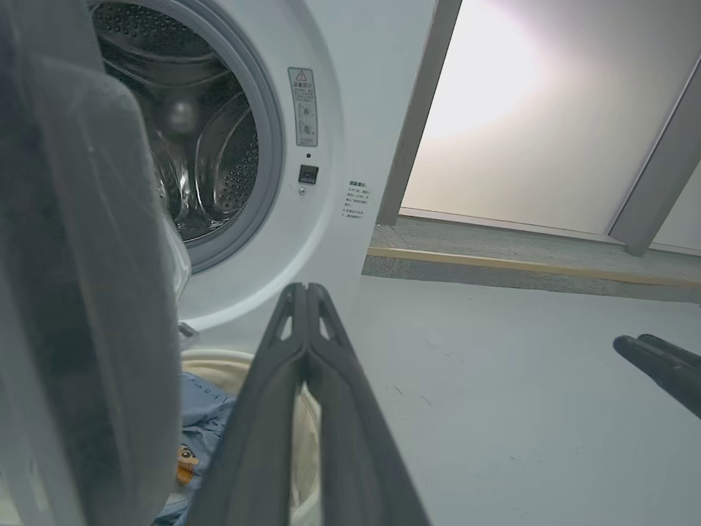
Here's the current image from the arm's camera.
Is pixel column 258, row 82 nearer the camera than pixel column 493, row 71, or is it the reverse?

pixel column 258, row 82

What's the depth to pixel column 412, row 319, in feet?

roughly 3.6 ft

What is the depth value of pixel column 529, row 112, in feet?

roughly 5.0 ft

Please identify which of pixel column 346, row 28 and pixel column 442, row 187 is nearest the camera.

pixel column 346, row 28

Along the viewing direction, how far away is pixel column 520, row 284, in feet?

roughly 4.8 ft

